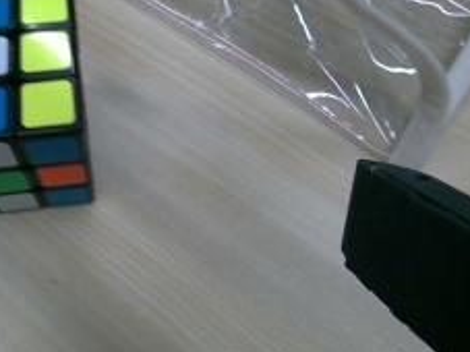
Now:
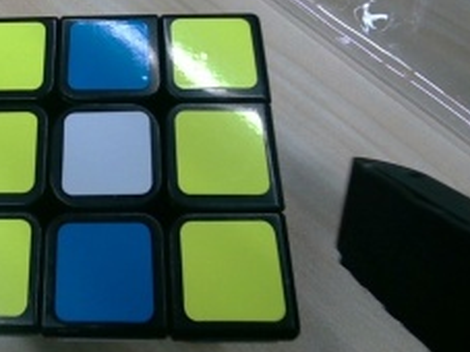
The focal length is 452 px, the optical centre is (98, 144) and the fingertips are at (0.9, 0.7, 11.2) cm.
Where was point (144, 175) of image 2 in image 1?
[3, 66]
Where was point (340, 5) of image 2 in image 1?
[183, 5]
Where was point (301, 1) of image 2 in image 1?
[154, 4]
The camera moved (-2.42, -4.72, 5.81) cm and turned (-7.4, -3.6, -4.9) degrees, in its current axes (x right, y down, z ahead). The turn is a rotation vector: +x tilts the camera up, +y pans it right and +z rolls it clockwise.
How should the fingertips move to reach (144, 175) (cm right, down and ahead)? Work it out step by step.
In image 1: (3, 66)
Lens distortion: small
Without the rotation = (3, 66) rotated by (7.4, 3.6, 4.9) degrees = (39, -1)
Disparity in y = -1 − 175 = -176 px
Pixels from centre = -1 − 144 = -145 px
Depth = (focal length × move down − pixels from centre × move ahead) ÷ disparity = (452 × (-4.72) − (-145) × 5.81) ÷ (-176) = (-2133.44 − (-842.45)) ÷ (-176) = -1290.99 ÷ (-176) = 7.3 cm
Right of the camera = (x − centre x) × depth ÷ focal length = (144 − 98) × 7.3 ÷ 452 = 0.7 cm
Down from the camera = (y − centre y) × depth ÷ focal length = (175 − 144) × 7.3 ÷ 452 = 0.5 cm
Offset = (right, down, depth) − fingertips = (0.7, 0.5, 7.3) − (0.9, 0.7, 11.2) = (-0.2, -0.2, -3.9) cm
Between the fingers? maybe
